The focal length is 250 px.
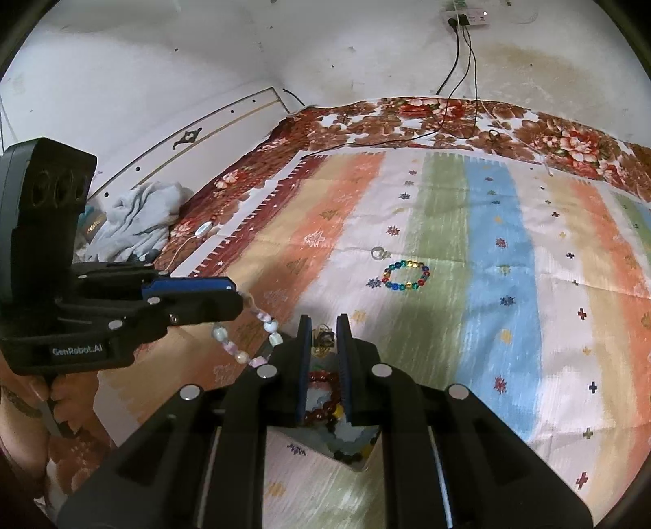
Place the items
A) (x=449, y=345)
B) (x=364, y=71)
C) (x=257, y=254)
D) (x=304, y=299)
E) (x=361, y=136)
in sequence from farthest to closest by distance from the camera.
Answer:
(x=364, y=71)
(x=361, y=136)
(x=257, y=254)
(x=304, y=299)
(x=449, y=345)

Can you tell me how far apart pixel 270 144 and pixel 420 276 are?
865mm

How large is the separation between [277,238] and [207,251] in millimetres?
169

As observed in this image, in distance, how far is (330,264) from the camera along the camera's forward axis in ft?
1.30

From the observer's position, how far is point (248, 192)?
67.9cm

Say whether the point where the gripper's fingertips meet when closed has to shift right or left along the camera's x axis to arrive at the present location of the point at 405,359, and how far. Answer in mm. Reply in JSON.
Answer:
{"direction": "right", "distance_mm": 91}

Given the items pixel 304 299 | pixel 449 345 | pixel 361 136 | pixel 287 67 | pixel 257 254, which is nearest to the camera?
pixel 449 345

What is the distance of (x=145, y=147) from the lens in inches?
25.96

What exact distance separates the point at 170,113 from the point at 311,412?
105.8 centimetres

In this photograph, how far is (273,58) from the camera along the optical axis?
958mm

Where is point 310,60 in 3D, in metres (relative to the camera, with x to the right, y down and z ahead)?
(-0.074, -0.980, 0.914)

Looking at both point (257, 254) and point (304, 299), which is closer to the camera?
point (304, 299)

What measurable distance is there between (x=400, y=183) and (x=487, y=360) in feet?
1.37

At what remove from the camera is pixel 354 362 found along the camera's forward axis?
0.279 ft

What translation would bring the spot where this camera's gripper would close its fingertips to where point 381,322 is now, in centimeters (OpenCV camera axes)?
(6.9, 3.7, 17.4)

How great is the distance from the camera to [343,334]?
10.7 cm

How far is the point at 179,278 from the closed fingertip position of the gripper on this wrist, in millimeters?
95

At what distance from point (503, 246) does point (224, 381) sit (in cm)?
45.6

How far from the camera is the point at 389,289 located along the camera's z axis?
0.34m

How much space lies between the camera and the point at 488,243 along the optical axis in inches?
13.45

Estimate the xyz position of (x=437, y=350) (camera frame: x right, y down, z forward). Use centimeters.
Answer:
(12.9, 10.1, 25.6)

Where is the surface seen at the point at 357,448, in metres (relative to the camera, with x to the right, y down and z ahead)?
(0.031, 0.184, 0.198)

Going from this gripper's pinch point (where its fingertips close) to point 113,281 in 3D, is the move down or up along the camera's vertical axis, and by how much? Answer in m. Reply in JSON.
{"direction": "up", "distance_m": 0.025}

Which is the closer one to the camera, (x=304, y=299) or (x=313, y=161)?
(x=304, y=299)

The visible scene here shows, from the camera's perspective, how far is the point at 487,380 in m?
0.21

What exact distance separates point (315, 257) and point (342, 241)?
54 millimetres

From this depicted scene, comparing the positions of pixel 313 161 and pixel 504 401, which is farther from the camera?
pixel 313 161
